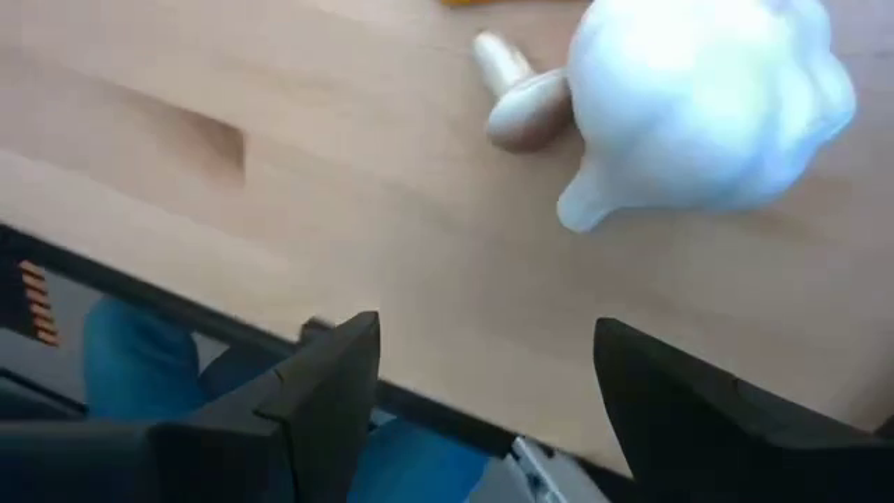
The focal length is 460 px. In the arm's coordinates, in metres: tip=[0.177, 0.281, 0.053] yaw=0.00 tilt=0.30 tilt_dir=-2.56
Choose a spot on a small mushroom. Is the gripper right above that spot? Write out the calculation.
Small mushroom: at (517, 97)
Where the gripper would land: (521, 229)
Gap right in the picture ~ -0.003 m
Gap up in the picture ~ 0.048 m
Picture right, in the arm's axes = (cos(yaw), sin(yaw)) = (cos(0.00), sin(0.00)) = (1.000, 0.000)
Picture up, in the arm's axes = (-sin(yaw), cos(yaw)) = (0.000, 1.000)
Move = gap right * picture right + gap up * picture up = -0.003 * (1.000, 0.000) + 0.048 * (0.000, 1.000) = (-0.003, 0.048) m
Goal = tip + move = (0.177, 0.281) + (-0.003, 0.048) = (0.174, 0.329) m
Distance to move = sqrt((-0.003)**2 + 0.048**2) = 0.048 m
Lined up (within 0.02 m)? 0.048 >= 0.02, so no
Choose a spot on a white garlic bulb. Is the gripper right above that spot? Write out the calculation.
White garlic bulb: at (713, 97)
Where the gripper would land: (521, 229)
Gap right in the picture ~ 0.037 m
Gap up in the picture ~ 0.055 m
Picture right, in the arm's axes = (cos(yaw), sin(yaw)) = (cos(0.00), sin(0.00)) = (1.000, 0.000)
Picture up, in the arm's axes = (-sin(yaw), cos(yaw)) = (0.000, 1.000)
Move = gap right * picture right + gap up * picture up = 0.037 * (1.000, 0.000) + 0.055 * (0.000, 1.000) = (0.037, 0.055) m
Goal = tip + move = (0.177, 0.281) + (0.037, 0.055) = (0.214, 0.336) m
Distance to move = sqrt(0.037**2 + 0.055**2) = 0.066 m
Lined up (within 0.02 m)? 0.066 >= 0.02, so no
